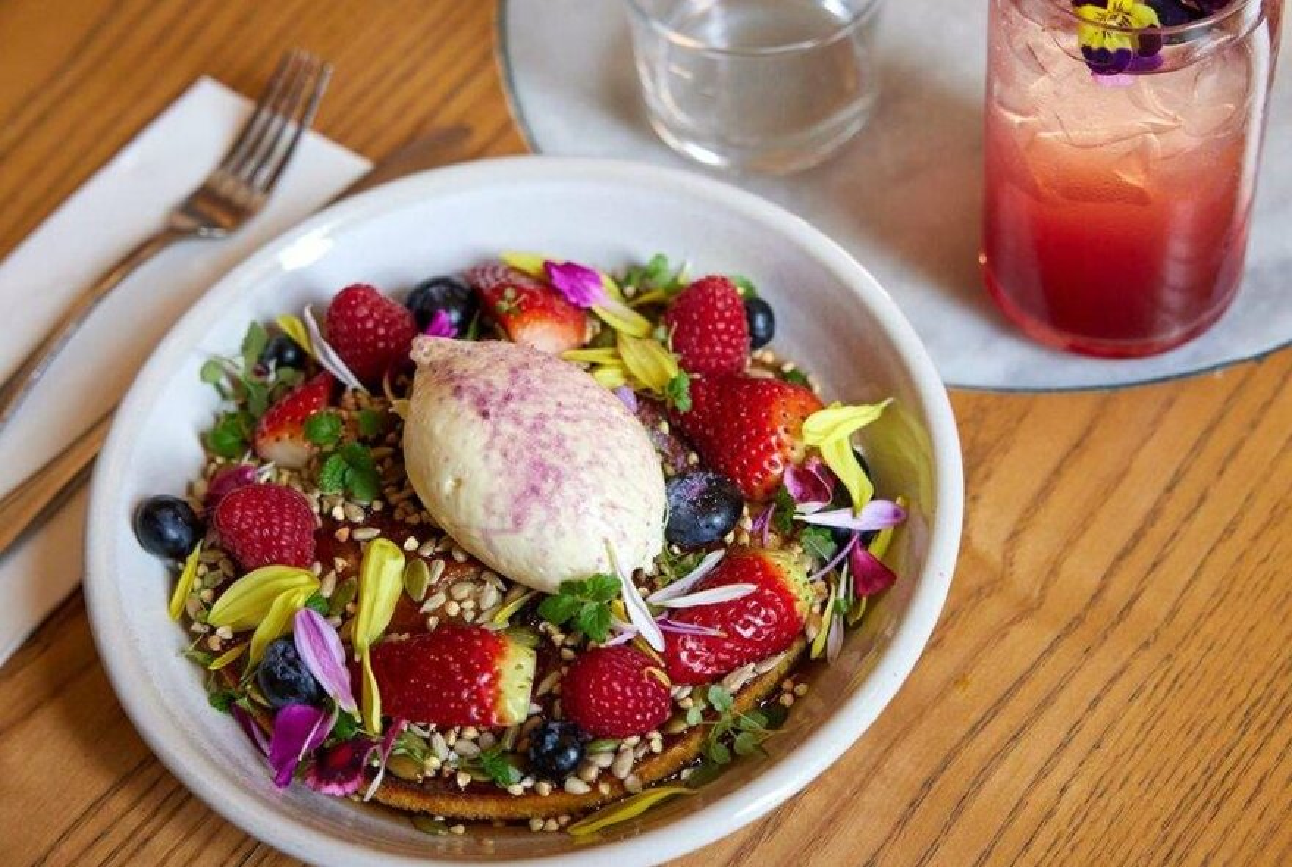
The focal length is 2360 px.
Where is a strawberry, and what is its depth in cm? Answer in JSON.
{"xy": [455, 678], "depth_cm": 50.4}
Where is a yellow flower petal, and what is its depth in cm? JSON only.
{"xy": [378, 592], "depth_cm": 52.5}
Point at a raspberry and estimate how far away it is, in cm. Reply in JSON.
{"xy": [615, 692], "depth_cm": 50.1}
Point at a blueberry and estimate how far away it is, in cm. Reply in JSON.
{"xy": [701, 507], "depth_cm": 53.0}
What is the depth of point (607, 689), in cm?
50.1
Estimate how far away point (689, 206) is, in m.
0.579
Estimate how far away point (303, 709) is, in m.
0.513
